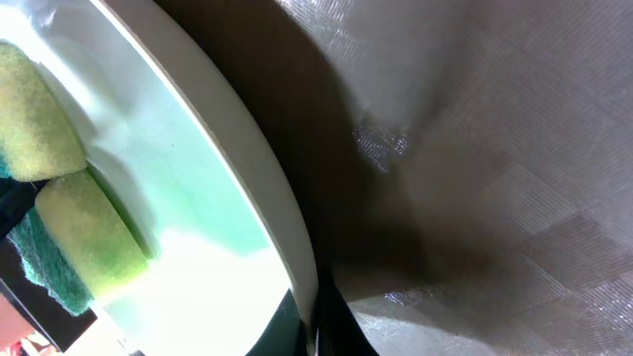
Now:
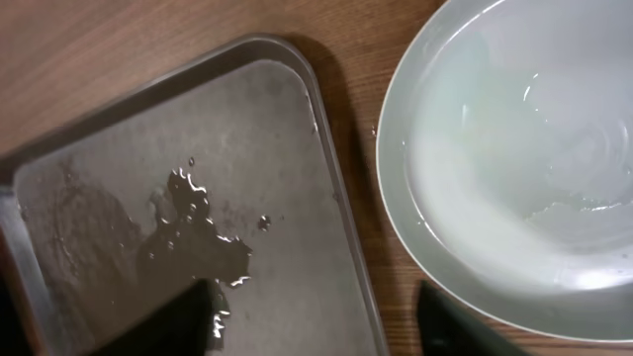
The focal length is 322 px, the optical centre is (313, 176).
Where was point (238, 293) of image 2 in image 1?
out of view
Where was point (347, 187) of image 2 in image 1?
out of view
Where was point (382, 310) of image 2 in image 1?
out of view
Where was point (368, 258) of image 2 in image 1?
out of view
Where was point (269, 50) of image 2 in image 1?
out of view
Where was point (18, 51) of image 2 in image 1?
out of view
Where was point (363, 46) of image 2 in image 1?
out of view
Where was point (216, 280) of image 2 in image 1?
out of view
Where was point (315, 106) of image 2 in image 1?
out of view
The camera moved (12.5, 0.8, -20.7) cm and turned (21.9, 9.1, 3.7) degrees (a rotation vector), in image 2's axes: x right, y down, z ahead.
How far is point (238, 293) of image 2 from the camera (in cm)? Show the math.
In image 1: out of view, so can't triangulate
Depth by eye ≈ 26.3 cm
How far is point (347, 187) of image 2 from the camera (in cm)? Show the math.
In image 1: out of view, so can't triangulate
Depth by eye ≈ 21.6 cm
